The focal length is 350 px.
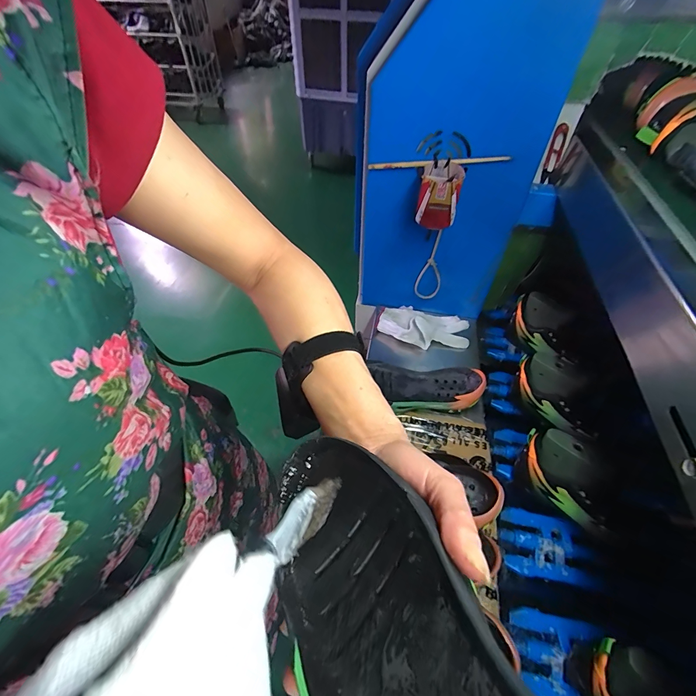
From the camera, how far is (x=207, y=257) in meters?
0.310

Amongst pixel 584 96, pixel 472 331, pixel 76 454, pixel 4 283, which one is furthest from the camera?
pixel 472 331

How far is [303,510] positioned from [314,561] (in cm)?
3.4

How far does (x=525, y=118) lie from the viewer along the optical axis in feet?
2.319

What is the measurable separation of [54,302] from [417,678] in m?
0.225

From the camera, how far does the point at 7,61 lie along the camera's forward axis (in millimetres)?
132

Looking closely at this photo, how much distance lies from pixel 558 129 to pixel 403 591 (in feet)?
2.243

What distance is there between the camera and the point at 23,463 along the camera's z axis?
0.149 meters

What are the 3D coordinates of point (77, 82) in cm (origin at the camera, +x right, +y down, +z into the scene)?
(-12.1, -11.8, 15.7)

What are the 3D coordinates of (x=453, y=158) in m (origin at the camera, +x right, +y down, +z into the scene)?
(0.176, -0.315, 0.586)

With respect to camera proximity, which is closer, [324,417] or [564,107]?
[324,417]

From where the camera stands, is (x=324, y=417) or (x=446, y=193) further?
(x=446, y=193)

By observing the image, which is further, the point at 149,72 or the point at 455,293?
the point at 455,293

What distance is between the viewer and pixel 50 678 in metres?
0.139

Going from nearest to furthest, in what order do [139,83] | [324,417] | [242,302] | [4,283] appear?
1. [4,283]
2. [139,83]
3. [324,417]
4. [242,302]

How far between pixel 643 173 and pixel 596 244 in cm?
10.3

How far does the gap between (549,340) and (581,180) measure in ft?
1.015

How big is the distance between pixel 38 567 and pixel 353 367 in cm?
21.6

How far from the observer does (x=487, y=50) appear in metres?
0.689

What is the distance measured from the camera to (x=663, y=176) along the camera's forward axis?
0.455m

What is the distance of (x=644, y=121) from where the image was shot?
1.689ft

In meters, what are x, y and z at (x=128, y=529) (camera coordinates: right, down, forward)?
(-0.143, 0.118, 0.230)

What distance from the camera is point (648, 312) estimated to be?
1.548 ft
